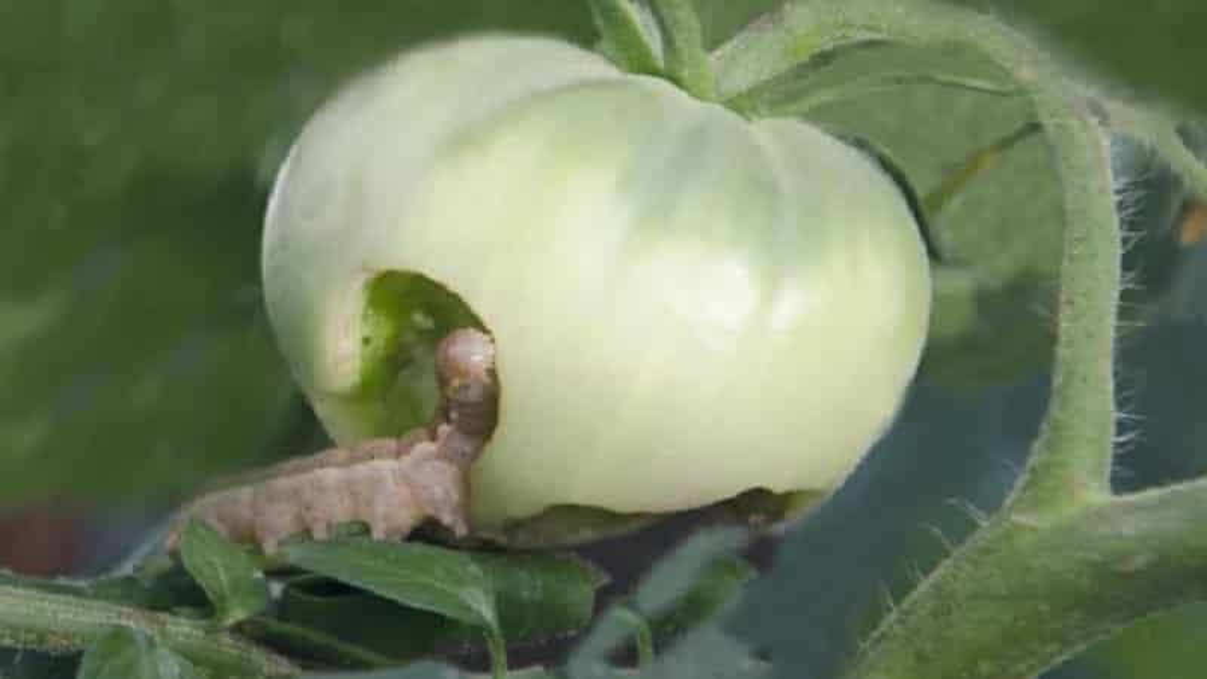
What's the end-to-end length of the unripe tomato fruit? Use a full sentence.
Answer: The maximum extent of the unripe tomato fruit is roughly 57 millimeters.
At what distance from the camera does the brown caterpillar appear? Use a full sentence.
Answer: From where the picture was taken, the brown caterpillar is about 297 millimeters away.
